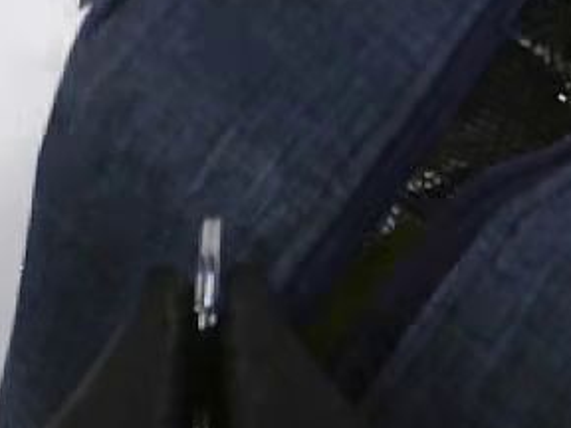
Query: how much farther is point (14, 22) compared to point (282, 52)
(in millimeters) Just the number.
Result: 367
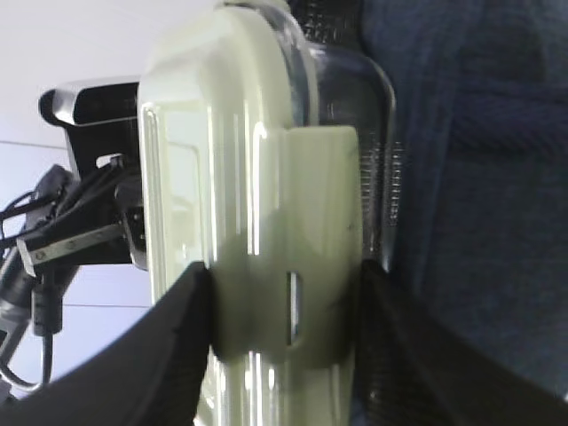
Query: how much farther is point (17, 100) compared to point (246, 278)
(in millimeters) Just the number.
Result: 638
